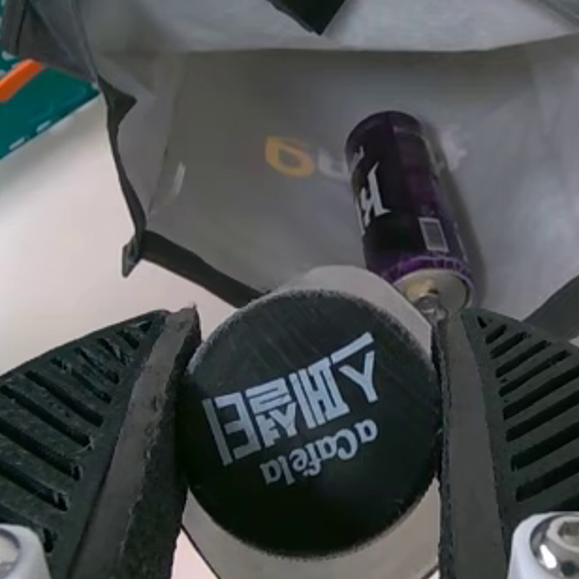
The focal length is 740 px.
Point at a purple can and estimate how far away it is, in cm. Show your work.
Pixel: (408, 226)
Edge pixels: (362, 226), (447, 204)
Size in pixels = sqrt((447 - 362)**2 + (226 - 204)**2) = 88 px
Physical size ~ 5.2 cm
Depth = focal length * physical size / size in pixels = 740 * 5.2 / 88 = 43.7 cm
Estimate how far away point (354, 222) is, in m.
0.473
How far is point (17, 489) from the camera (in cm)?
7.8
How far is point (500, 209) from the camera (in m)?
0.459
